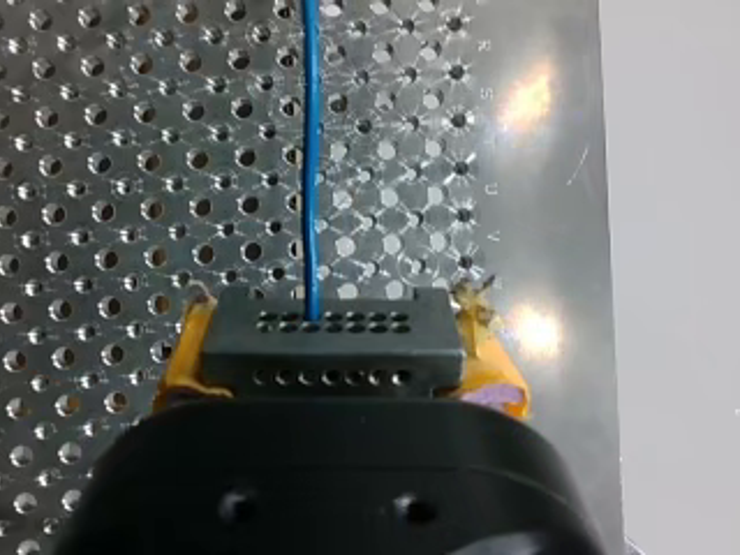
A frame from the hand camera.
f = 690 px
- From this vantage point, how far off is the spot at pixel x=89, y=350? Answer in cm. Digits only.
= 29.5
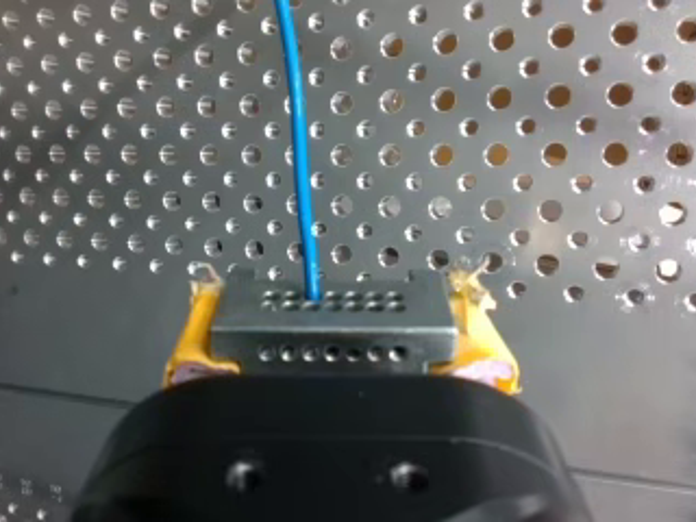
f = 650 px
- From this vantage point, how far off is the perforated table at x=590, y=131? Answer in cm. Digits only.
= 23.6
